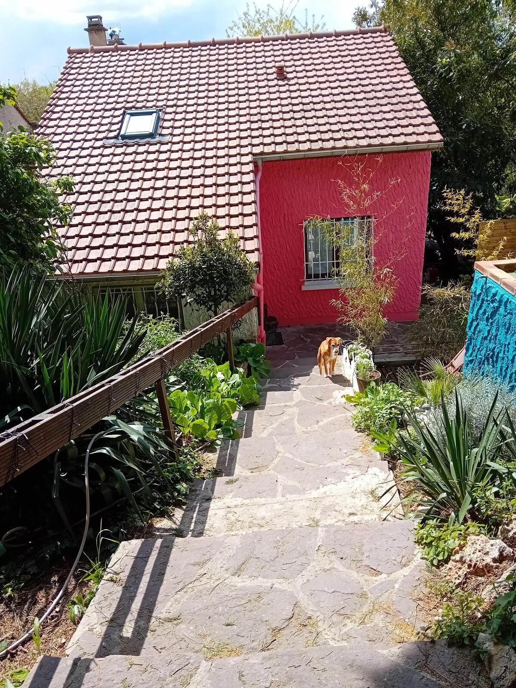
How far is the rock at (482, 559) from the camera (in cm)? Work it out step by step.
Opposite edges: (446, 577), (501, 540)
Physical size ~ 35.1 cm
Size in pixels = sqrt((501 - 446)**2 + (577 - 540)**2) = 66 px
Focal length ~ 480 px
Depth = focal length * physical size / size in pixels = 480 * 35.1 / 66 = 255.3 cm
